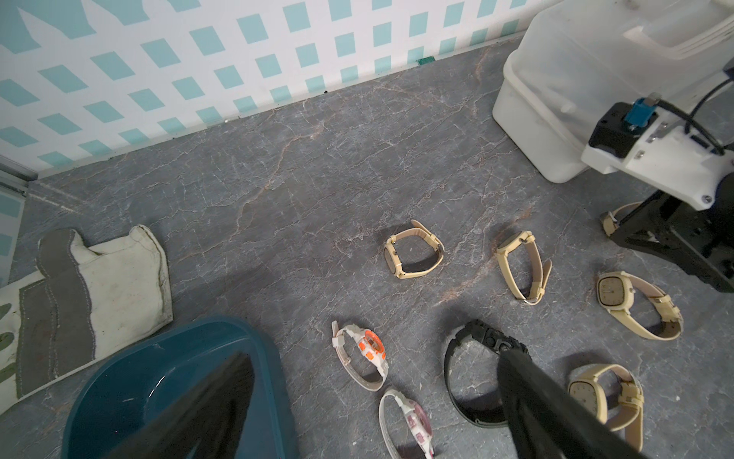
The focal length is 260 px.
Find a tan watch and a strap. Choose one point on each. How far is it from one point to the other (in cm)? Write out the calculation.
Tan watch: at (523, 238), depth ≈ 27.4 cm
Strap: at (353, 330), depth ≈ 26.0 cm
Gap in the image plane ≈ 20.1 cm
Depth gap = 27.4 - 26.0 = 1.4 cm
Straight-line distance = √(gap in the image plane² + depth gap²) = √(20.1² + 1.4²) = 20.1 cm
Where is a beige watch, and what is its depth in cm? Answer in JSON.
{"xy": [585, 388], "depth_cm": 23.6}
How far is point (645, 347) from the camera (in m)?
0.26
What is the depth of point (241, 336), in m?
0.28
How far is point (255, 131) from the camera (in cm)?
38.8
